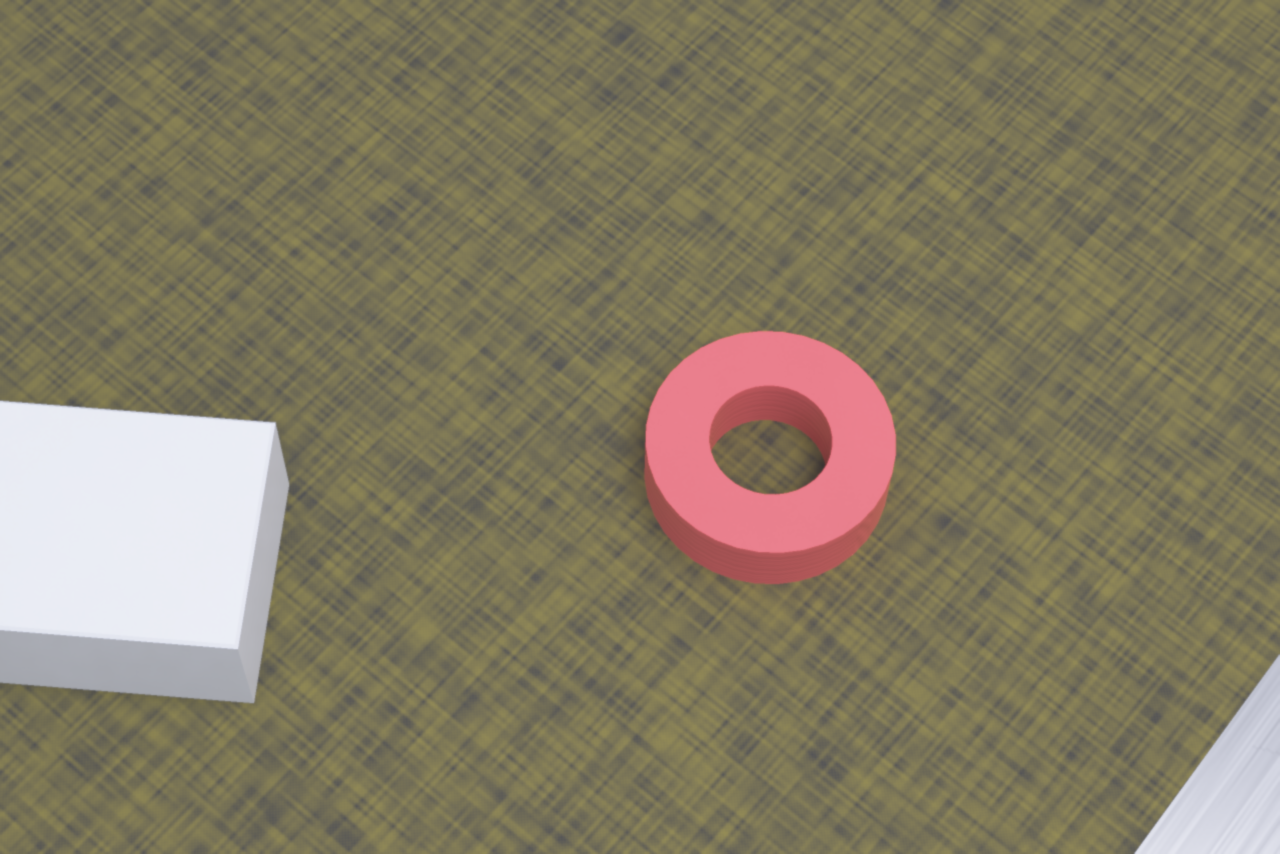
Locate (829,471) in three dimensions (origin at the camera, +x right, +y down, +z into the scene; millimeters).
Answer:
(49, 11, 671)

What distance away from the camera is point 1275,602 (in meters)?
0.677

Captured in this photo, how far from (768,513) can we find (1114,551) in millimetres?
94

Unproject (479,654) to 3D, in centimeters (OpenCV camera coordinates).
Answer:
(-4.1, 5.8, 66.6)

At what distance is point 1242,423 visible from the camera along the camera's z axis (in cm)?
70.2

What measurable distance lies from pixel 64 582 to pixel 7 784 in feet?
0.181

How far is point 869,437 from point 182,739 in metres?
0.191

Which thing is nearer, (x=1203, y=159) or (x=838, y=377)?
(x=838, y=377)

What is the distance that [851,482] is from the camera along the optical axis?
0.670 metres

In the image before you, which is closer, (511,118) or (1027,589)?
(1027,589)

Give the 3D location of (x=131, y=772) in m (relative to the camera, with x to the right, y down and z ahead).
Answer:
(-0.126, 0.086, 0.650)

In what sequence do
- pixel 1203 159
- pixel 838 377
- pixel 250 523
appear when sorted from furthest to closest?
1. pixel 1203 159
2. pixel 838 377
3. pixel 250 523

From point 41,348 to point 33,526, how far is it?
0.264ft

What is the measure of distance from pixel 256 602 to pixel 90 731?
54 millimetres

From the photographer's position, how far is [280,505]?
26.60 inches

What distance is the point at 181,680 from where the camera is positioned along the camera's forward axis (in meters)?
0.649

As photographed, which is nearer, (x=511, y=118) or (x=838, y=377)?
(x=838, y=377)

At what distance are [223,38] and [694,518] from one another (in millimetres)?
212

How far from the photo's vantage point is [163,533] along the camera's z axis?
25.24 inches

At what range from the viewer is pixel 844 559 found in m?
0.680

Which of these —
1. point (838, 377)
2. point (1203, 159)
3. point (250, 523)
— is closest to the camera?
point (250, 523)

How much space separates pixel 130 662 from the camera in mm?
641

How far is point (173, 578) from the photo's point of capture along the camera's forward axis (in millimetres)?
635
